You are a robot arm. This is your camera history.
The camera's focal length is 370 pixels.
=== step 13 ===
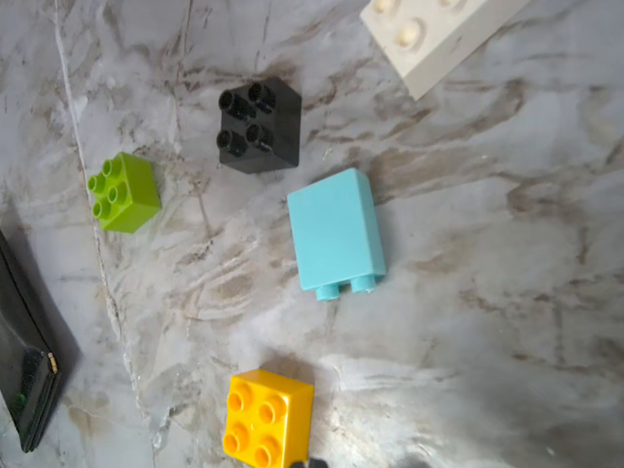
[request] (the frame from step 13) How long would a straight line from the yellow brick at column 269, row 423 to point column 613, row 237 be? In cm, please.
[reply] Roughly 13.1 centimeters
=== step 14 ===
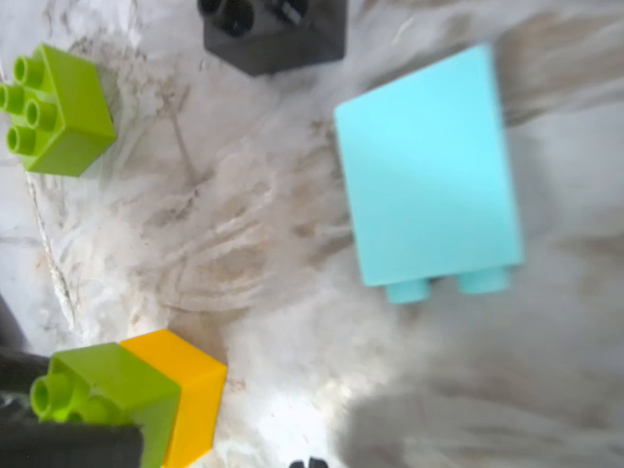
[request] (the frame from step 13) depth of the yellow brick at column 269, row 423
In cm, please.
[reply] Roughly 14.1 centimeters
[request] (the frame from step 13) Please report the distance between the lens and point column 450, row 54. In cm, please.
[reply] Roughly 13.6 centimeters
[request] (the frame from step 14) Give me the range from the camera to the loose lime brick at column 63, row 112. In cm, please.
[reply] Roughly 13.1 centimeters
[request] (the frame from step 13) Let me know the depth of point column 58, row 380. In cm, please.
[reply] Roughly 23.7 centimeters
